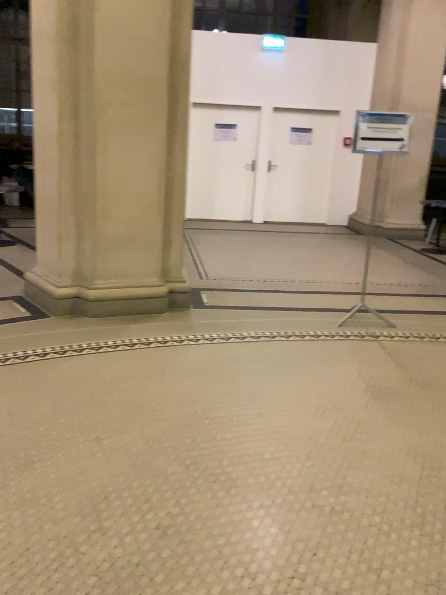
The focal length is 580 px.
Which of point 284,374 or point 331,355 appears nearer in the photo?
point 284,374

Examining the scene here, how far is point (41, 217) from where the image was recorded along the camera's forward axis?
473cm

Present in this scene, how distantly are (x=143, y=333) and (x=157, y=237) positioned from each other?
921 mm

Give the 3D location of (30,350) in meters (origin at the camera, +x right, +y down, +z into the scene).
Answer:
(-1.31, 0.36, 3.95)

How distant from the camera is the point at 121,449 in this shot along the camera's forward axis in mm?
2824

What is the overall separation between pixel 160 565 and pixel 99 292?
9.87 feet

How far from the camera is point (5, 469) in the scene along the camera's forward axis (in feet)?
8.53

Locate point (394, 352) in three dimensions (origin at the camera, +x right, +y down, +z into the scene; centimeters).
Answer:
(128, 41, 440)

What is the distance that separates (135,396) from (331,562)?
5.12ft

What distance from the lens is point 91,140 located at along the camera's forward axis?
4526 millimetres

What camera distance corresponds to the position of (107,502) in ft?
7.96

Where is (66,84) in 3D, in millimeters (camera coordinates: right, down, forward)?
(-1213, -1646, 4443)

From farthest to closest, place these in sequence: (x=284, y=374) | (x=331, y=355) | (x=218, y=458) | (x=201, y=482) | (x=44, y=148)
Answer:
(x=44, y=148), (x=331, y=355), (x=284, y=374), (x=218, y=458), (x=201, y=482)

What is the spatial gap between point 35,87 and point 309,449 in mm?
3396

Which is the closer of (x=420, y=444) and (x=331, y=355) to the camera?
(x=420, y=444)

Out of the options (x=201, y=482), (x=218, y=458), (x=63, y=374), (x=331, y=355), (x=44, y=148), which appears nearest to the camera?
(x=201, y=482)

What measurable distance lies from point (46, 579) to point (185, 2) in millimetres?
4113

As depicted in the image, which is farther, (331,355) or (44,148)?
(44,148)

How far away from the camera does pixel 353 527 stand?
7.83 ft

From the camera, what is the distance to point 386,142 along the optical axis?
476 centimetres

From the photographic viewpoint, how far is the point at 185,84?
4779 mm

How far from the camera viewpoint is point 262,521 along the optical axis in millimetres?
2381

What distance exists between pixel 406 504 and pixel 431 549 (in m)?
0.28
